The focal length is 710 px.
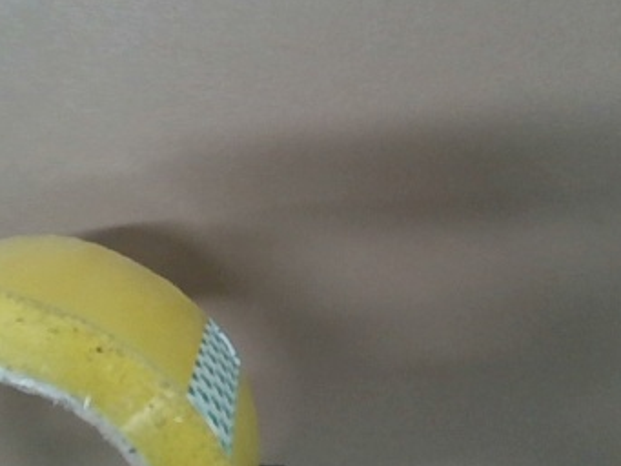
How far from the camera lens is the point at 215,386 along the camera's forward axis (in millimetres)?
150

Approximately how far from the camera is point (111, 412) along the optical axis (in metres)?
0.130

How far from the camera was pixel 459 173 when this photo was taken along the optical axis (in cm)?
21.3

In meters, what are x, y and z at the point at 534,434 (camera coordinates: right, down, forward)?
(0.073, 0.066, 0.232)

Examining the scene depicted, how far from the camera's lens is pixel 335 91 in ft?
0.681

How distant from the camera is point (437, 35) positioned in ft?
0.667

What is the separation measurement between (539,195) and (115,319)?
5.26 inches

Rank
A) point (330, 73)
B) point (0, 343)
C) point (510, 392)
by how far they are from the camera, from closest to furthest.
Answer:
point (0, 343) → point (330, 73) → point (510, 392)

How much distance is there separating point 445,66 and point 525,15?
25mm

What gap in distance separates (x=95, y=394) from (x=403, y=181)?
4.62 inches

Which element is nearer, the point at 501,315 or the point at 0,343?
the point at 0,343

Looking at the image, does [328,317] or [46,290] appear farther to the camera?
[328,317]

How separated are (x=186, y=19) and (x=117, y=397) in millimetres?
118

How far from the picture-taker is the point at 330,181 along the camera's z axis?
214 mm

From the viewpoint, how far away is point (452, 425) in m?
0.233

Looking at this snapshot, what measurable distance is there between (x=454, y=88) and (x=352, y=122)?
0.031 m

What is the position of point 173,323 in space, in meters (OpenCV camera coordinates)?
(-0.031, 0.020, 0.157)

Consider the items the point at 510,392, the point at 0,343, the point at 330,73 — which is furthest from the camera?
the point at 510,392

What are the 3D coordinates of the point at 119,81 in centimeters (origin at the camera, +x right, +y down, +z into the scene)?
(-5.7, -4.5, 20.8)

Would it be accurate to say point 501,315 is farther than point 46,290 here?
Yes

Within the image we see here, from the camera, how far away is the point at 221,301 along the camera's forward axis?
22.3 cm

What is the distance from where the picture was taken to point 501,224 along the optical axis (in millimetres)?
216

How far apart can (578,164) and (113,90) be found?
139 millimetres
